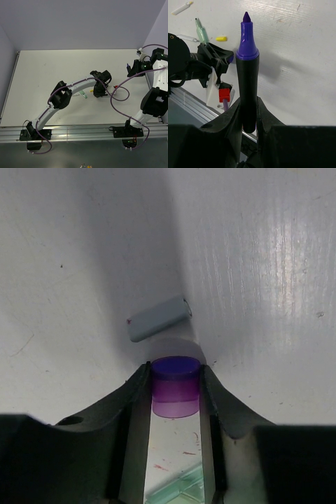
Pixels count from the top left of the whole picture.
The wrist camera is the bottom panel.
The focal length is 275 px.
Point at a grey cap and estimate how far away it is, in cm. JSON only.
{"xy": [159, 318], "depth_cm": 12.9}
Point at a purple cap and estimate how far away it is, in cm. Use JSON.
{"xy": [174, 390], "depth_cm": 13.6}
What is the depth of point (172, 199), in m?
0.106
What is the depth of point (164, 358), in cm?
14.5
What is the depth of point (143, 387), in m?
0.106
